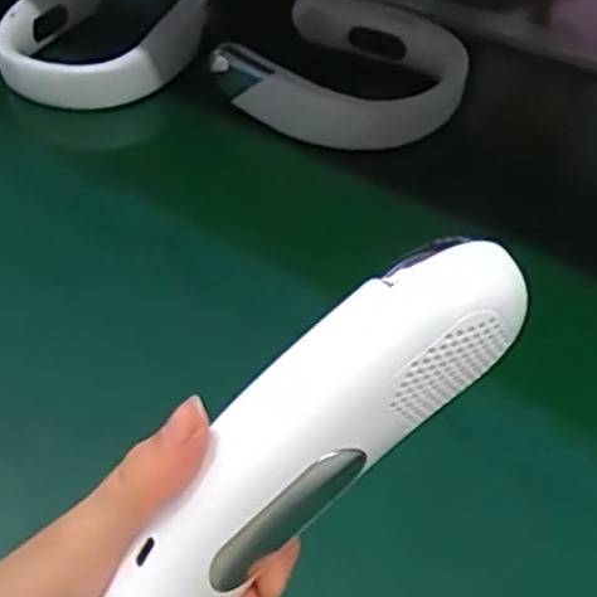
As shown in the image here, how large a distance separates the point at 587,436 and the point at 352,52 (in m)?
0.480

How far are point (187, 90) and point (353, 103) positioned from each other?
0.176 m

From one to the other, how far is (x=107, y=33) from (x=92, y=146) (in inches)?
6.89

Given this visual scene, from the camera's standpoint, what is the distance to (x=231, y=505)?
229mm

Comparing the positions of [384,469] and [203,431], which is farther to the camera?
[384,469]

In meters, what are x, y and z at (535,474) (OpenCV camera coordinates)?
(0.140, 0.104, 0.489)

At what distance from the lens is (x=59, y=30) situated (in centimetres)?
84.9

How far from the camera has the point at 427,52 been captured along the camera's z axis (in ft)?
2.551

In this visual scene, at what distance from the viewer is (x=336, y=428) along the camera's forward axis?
0.231 metres

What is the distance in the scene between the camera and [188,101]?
78.4 cm

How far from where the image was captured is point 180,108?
30.91 inches

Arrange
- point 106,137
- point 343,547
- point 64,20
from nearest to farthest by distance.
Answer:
1. point 343,547
2. point 106,137
3. point 64,20

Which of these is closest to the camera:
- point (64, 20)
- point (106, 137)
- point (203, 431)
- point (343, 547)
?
point (203, 431)

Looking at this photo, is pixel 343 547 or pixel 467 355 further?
pixel 343 547

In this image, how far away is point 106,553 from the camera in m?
0.232

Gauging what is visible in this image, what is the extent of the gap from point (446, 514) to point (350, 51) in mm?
507

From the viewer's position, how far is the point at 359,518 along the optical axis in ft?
1.613

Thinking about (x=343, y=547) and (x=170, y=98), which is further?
(x=170, y=98)

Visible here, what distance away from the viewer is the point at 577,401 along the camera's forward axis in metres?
0.500

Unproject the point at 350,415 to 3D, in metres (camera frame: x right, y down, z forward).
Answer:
(0.015, 0.033, 0.231)

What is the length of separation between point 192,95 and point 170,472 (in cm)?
61.2

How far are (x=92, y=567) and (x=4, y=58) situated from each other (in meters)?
0.650

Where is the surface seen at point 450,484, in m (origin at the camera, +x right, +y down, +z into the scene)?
(0.091, 0.112, 0.493)
